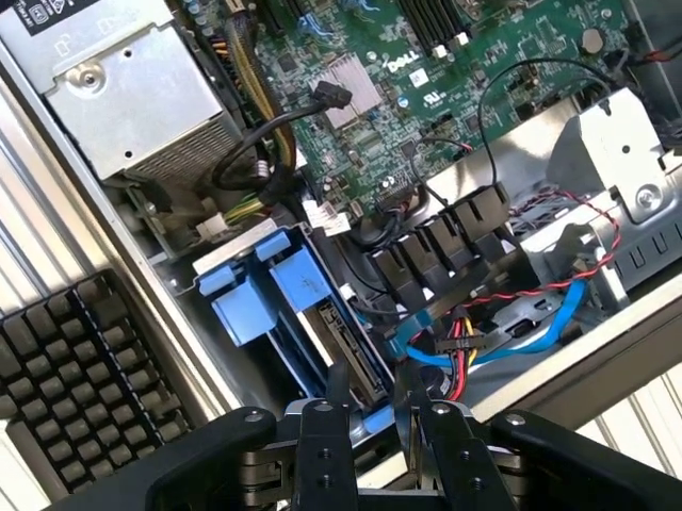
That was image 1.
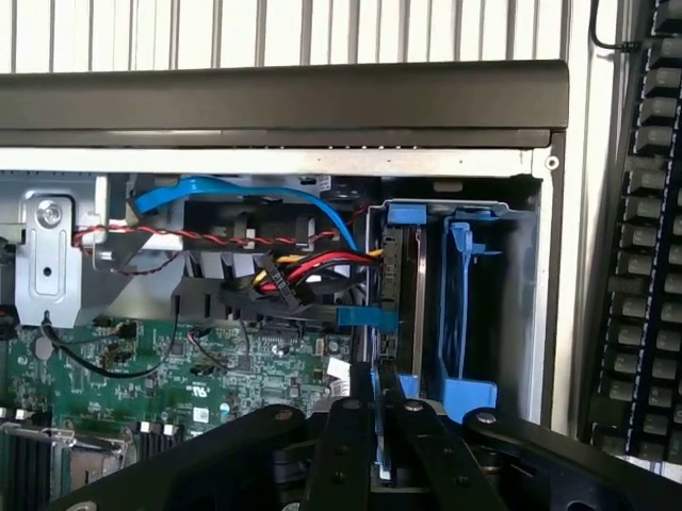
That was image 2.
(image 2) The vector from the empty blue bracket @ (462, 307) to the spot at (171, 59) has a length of 13.1 inches.
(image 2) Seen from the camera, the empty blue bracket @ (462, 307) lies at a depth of 8.0 inches.
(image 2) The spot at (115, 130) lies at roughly 7.3 inches from the camera.
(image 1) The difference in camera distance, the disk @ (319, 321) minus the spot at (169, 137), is 1.2 inches.
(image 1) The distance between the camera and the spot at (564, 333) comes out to 8.7 inches.
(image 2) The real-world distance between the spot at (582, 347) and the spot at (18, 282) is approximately 15.9 inches.
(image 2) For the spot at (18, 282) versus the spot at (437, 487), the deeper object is the spot at (18, 282).
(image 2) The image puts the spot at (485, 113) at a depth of 6.3 inches.
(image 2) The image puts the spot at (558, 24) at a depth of 12.7 inches.
